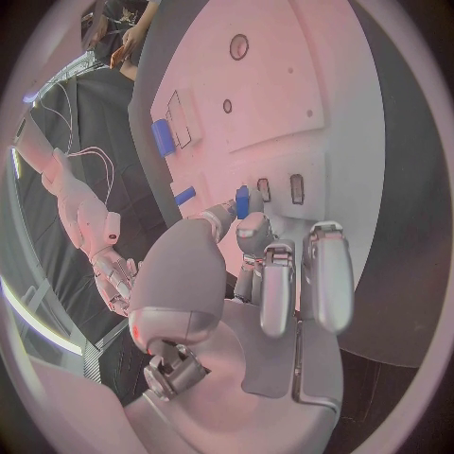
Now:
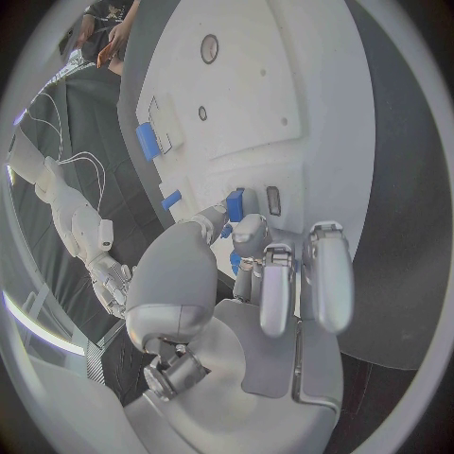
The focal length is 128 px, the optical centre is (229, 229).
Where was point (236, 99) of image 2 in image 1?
[264, 93]
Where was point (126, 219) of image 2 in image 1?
[131, 222]
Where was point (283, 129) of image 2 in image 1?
[308, 120]
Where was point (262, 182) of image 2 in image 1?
[286, 170]
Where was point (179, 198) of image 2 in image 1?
[192, 194]
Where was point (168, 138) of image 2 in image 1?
[188, 131]
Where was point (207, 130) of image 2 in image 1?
[231, 123]
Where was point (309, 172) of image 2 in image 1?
[330, 161]
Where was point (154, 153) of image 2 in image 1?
[168, 151]
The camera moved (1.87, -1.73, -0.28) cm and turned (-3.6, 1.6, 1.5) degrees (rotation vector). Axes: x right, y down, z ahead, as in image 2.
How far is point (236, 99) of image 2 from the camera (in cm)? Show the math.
Same point in image 1: (264, 93)
Lens distortion: too large to triangulate
Depth ≈ 8.0 cm
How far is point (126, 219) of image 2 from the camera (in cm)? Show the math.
Same point in image 1: (131, 222)
Lens distortion: too large to triangulate
Depth ≈ 83.4 cm
